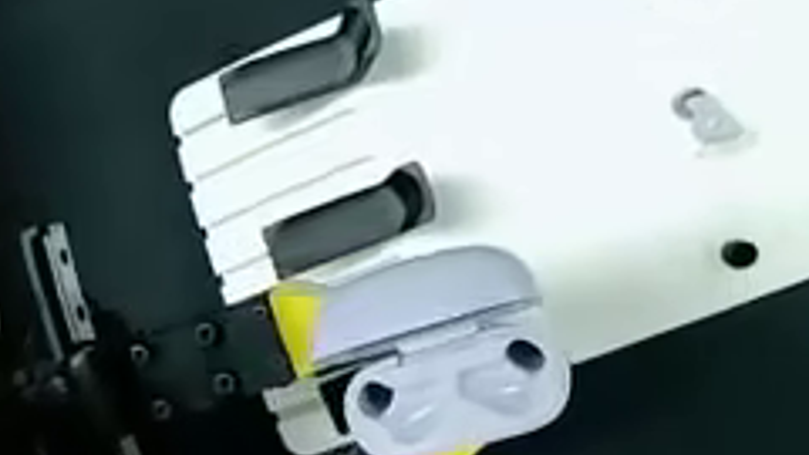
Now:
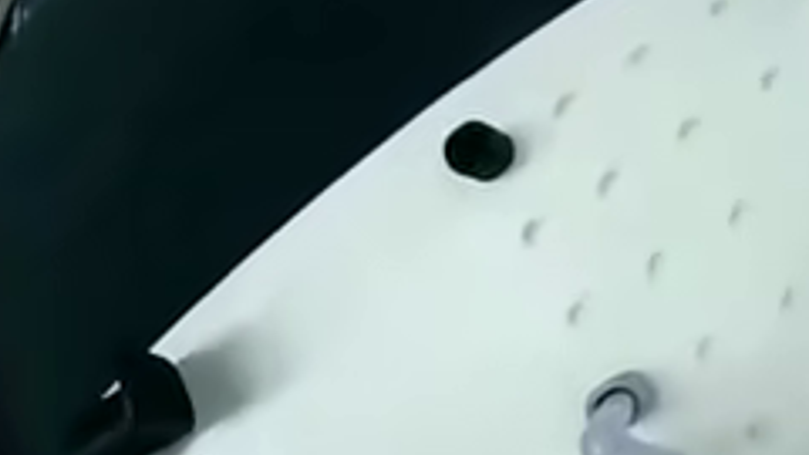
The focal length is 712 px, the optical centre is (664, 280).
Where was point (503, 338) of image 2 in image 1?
[628, 60]
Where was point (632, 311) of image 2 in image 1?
[712, 60]
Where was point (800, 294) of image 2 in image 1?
[787, 76]
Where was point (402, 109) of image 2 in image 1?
out of view
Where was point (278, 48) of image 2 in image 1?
out of view
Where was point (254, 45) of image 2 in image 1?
out of view
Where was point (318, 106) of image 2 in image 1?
out of view
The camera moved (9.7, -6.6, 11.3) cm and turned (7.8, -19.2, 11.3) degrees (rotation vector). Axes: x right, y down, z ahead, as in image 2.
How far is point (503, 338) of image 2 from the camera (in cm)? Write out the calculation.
In image 1: (628, 60)
Lens distortion: too large to triangulate
Estimated depth ≈ 15.2 cm
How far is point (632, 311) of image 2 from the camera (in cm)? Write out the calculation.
In image 1: (712, 60)
Lens distortion: small
Corrected for the turn = (712, 60) rotated by (-7.8, 19.2, -11.3) degrees = (921, 121)
Shift in x = 921 − 632 = 289 px
Pixels from centre = 921 − 664 = 257 px
Depth = (focal length × move right − pixels from centre × move ahead) ÷ shift = (712 × 9.7 − 257 × 11.3) ÷ 289 = (6906.4 − 2904.1) ÷ 289 = 4002.3 ÷ 289 = 13.8 cm
